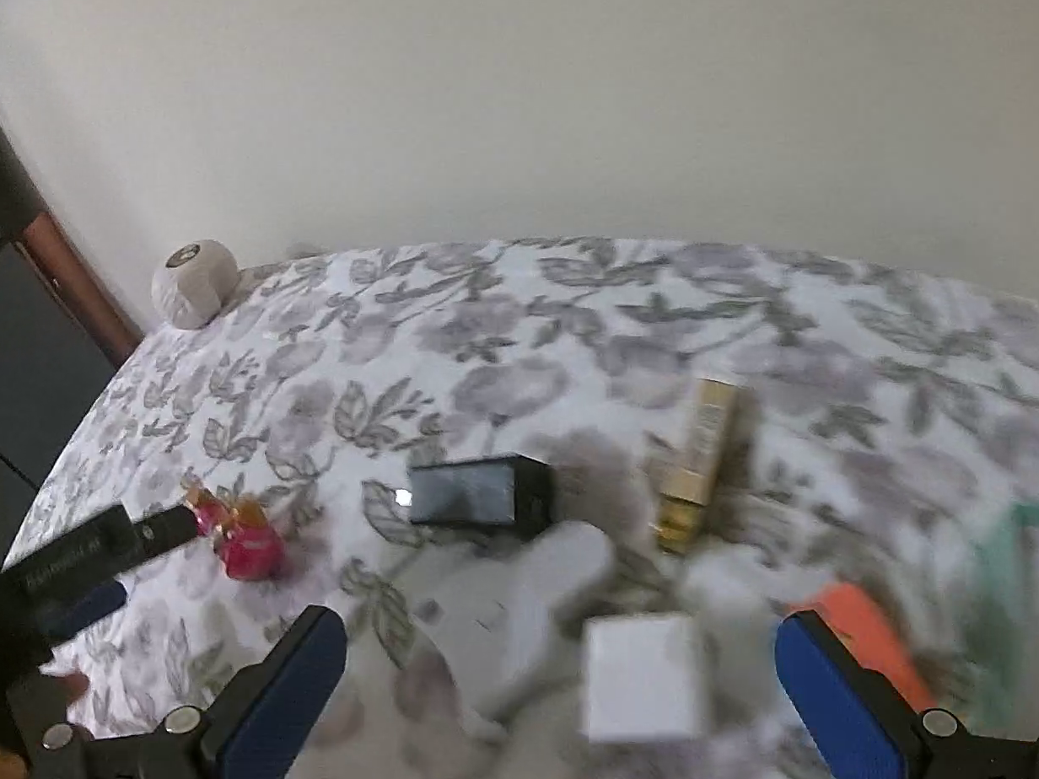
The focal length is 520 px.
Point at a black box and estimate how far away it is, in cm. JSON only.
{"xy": [481, 493], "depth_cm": 19.6}
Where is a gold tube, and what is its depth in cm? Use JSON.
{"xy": [704, 464], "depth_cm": 20.2}
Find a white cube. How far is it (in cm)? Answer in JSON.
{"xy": [645, 679], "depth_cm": 15.4}
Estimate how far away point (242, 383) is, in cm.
37.8
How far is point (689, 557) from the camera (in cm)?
19.9
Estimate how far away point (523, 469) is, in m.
0.201
